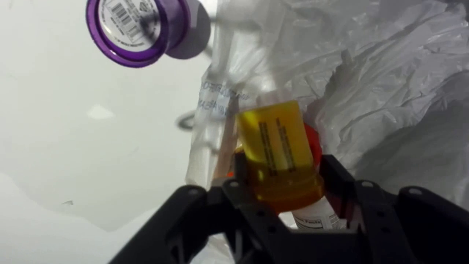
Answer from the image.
- the yellow tub at (280,146) physical width: 3.7 cm.
- true length of the yellow tub at (280,146): 6.0 cm.
- the purple tub at (128,25) depth estimate: 14.9 cm.
